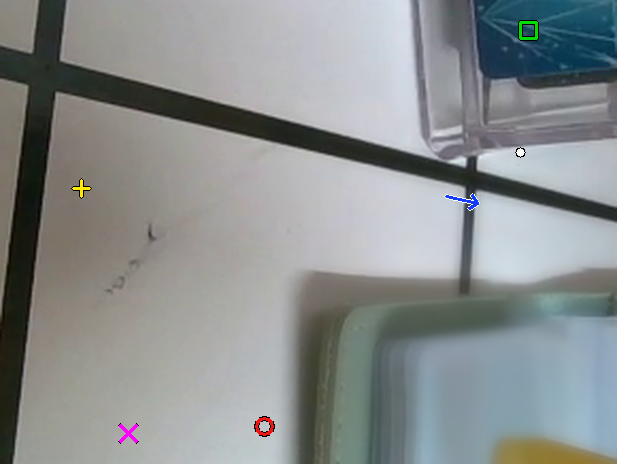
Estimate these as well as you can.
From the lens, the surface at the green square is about 15.7 cm away.
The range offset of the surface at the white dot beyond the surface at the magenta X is 7.6 cm.
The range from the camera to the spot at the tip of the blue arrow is 17.9 cm.
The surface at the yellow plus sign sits 10.8 cm from the camera.
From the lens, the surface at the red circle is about 13.4 cm away.
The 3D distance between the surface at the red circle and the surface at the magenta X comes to 2.6 cm.
